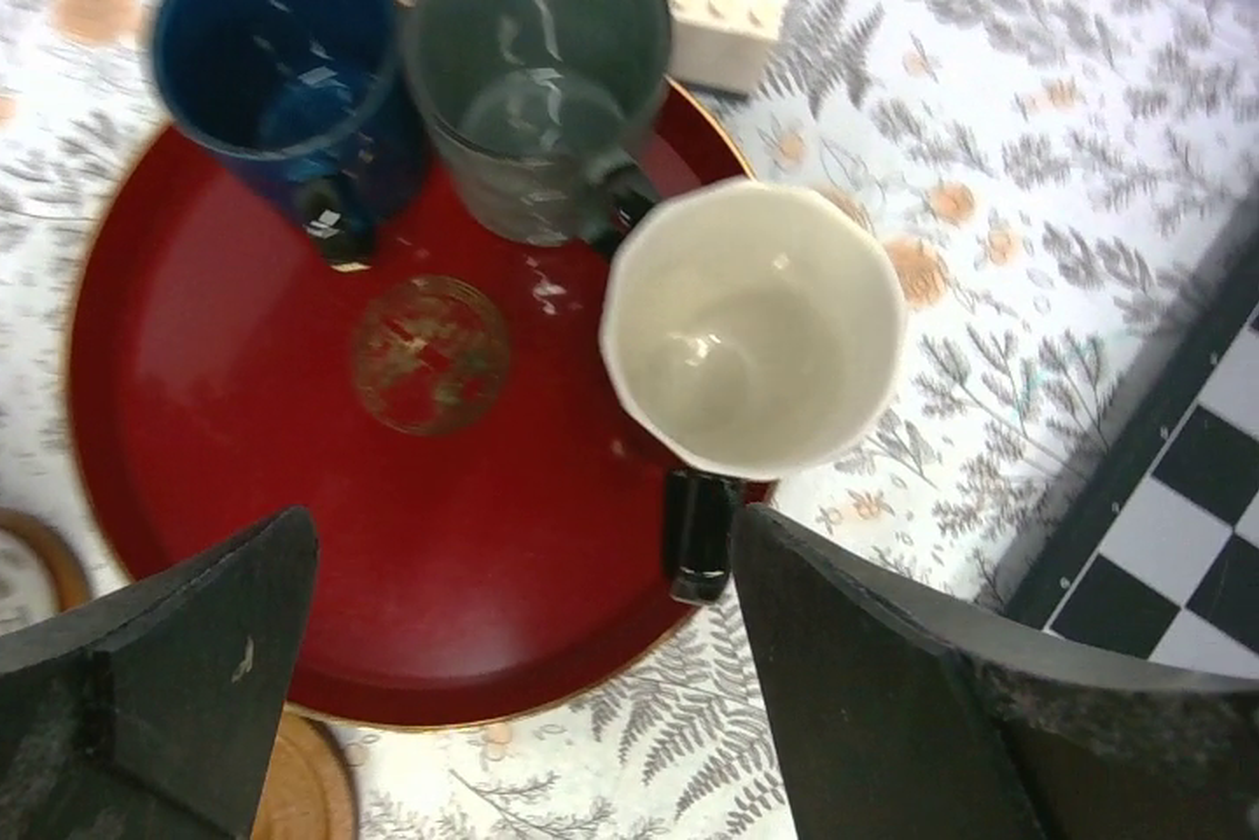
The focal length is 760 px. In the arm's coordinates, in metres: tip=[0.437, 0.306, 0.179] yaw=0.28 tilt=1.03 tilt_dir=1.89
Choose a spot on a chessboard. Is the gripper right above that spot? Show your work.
Chessboard: at (1139, 587)
Where the gripper would land: (552, 532)
Offset right in the image ≈ 0.223 m
Offset up in the image ≈ -0.021 m
Image right, in the arm's axes = (cos(yaw), sin(yaw)) = (cos(0.28), sin(0.28)) = (0.961, 0.276)
Image up, in the arm's axes = (-sin(yaw), cos(yaw)) = (-0.276, 0.961)
Move = offset right × image right + offset up × image up = 0.223 × (0.961, 0.276) + (-0.021) × (-0.276, 0.961) = (0.220, 0.041) m
Target = tip + move = (0.437, 0.306) + (0.220, 0.041) = (0.657, 0.347) m
Length of the move = √(0.220² + 0.041²) = 0.224 m
Lined up (within 0.02 m)? 0.224 ≥ 0.02, so no
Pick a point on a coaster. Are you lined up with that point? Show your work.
Coaster: at (315, 770)
Where the gripper would land: (552, 532)
Offset right in the image ≈ -0.096 m
Offset up in the image ≈ -0.094 m
Image right, in the arm's axes = (cos(yaw), sin(yaw)) = (cos(0.28), sin(0.28)) = (0.961, 0.276)
Image up, in the arm's axes = (-sin(yaw), cos(yaw)) = (-0.276, 0.961)
Move = offset right × image right + offset up × image up = -0.096 × (0.961, 0.276) + (-0.094) × (-0.276, 0.961) = (-0.066, -0.117) m
Target = tip + move = (0.437, 0.306) + (-0.066, -0.117) = (0.371, 0.189) m
Length of the move = √((-0.066)² + (-0.117)²) = 0.134 m
Lined up (within 0.02 m)? 0.134 ≥ 0.02, so no
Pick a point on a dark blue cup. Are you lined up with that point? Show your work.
Dark blue cup: at (280, 83)
Where the gripper would land: (552, 532)
Offset right in the image ≈ -0.112 m
Offset up in the image ≈ 0.187 m
Image right, in the arm's axes = (cos(yaw), sin(yaw)) = (cos(0.28), sin(0.28)) = (0.961, 0.276)
Image up, in the arm's axes = (-sin(yaw), cos(yaw)) = (-0.276, 0.961)
Move = offset right × image right + offset up × image up = -0.112 × (0.961, 0.276) + 0.187 × (-0.276, 0.961) = (-0.159, 0.149) m
Target = tip + move = (0.437, 0.306) + (-0.159, 0.149) = (0.278, 0.455) m
Length of the move = √((-0.159)² + 0.149²) = 0.218 m
Lined up (within 0.02 m)? 0.218 ≥ 0.02, so no
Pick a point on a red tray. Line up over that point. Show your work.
Red tray: at (259, 403)
Where the gripper would land: (552, 532)
Offset right in the image ≈ -0.126 m
Offset up in the image ≈ 0.056 m
Image right, in the arm's axes = (cos(yaw), sin(yaw)) = (cos(0.28), sin(0.28)) = (0.961, 0.276)
Image up, in the arm's axes = (-sin(yaw), cos(yaw)) = (-0.276, 0.961)
Move = offset right × image right + offset up × image up = -0.126 × (0.961, 0.276) + 0.056 × (-0.276, 0.961) = (-0.137, 0.019) m
Target = tip + move = (0.437, 0.306) + (-0.137, 0.019) = (0.300, 0.325) m
Length of the move = √((-0.137)² + 0.019²) = 0.138 m
Lined up to begin with (within 0.02 m)? 0.138 ≥ 0.02, so no
